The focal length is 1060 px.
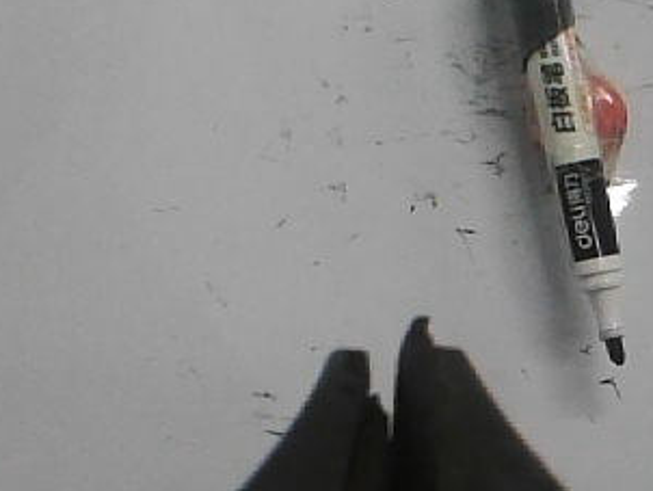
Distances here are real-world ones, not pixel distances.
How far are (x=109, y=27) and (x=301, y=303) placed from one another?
11.1 cm

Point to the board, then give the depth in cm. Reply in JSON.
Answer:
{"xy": [33, 40], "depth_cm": 35.5}

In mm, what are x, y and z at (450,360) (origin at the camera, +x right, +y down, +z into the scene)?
(14, 13, 119)

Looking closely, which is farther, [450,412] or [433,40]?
[433,40]

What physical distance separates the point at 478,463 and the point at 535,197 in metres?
0.23

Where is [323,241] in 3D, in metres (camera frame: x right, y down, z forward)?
(-0.001, -0.001, 0.334)

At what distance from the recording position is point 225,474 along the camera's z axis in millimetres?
337

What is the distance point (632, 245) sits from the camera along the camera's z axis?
0.32m

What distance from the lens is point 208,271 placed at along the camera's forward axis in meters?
0.34

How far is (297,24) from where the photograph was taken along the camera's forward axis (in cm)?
33.9

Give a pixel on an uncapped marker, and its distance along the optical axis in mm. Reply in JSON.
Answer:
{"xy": [571, 154], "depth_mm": 296}

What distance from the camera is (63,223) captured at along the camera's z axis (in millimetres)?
350

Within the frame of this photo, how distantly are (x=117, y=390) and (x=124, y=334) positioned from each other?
18 mm

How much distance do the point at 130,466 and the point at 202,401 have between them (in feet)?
0.10

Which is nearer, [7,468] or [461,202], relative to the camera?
[461,202]

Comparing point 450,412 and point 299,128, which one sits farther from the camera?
point 299,128

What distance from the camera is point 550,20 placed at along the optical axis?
0.975 ft

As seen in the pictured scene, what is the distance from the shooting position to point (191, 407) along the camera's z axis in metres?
0.34

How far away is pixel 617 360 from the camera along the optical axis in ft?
0.99
